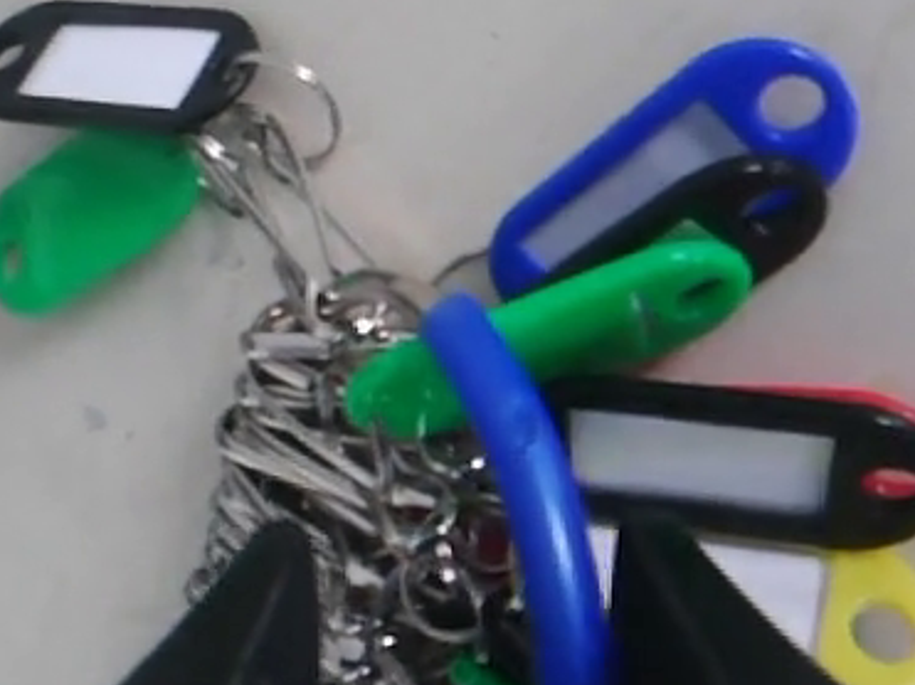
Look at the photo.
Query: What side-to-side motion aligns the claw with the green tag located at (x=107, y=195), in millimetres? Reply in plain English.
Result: Roughly 52 millimetres to the left for the green tag located at (x=107, y=195).
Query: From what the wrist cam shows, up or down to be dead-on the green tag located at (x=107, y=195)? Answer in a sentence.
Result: Nudge it up.
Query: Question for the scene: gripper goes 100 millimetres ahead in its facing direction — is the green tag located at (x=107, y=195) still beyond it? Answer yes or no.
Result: no
